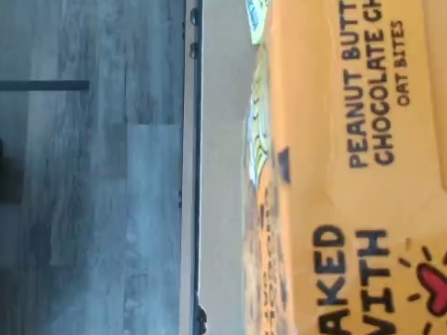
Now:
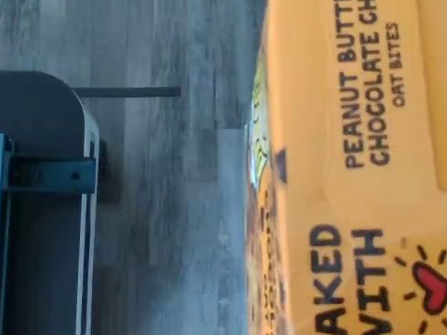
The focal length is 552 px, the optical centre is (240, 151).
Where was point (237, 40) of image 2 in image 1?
[150, 34]
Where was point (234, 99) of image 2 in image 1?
[146, 94]
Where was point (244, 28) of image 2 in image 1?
[157, 22]
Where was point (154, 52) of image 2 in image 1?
[61, 45]
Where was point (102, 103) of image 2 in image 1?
[4, 96]
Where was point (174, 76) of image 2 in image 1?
[82, 70]
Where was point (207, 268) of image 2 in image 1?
[113, 268]
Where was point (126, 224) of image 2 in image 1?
[27, 223]
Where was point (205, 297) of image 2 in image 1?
[110, 299]
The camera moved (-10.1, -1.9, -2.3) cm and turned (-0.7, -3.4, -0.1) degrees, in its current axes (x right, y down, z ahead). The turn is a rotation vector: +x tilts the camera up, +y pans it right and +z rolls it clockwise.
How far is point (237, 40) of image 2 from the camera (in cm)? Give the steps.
Same point in image 1: (150, 34)
Lens distortion: small
Corrected for the turn = (150, 34) rotated by (0.7, 3.4, 0.1) degrees = (183, 28)
Shift in x = 183 - 237 = -54 px
Pixels from centre = 183 - 240 = -57 px
Depth = (focal length · move right - pixels from centre · move ahead) / shift = (552 · (-10.1) - (-57) · (-2.3)) / (-54) = (-5575.2 - 131.1) / (-54) = -5706.3 / (-54) = 105.7 cm
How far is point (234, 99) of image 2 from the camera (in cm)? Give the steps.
Same point in image 1: (146, 94)
Lens distortion: small
Corrected for the turn = (146, 94) rotated by (0.7, 3.4, 0.1) degrees = (179, 88)
Shift in x = 179 - 234 = -55 px
Pixels from centre = 179 - 240 = -61 px
Depth = (focal length · move right - pixels from centre · move ahead) / shift = (552 · (-10.1) - (-61) · (-2.3)) / (-55) = (-5575.2 - 140.3) / (-55) = -5715.5 / (-55) = 103.9 cm
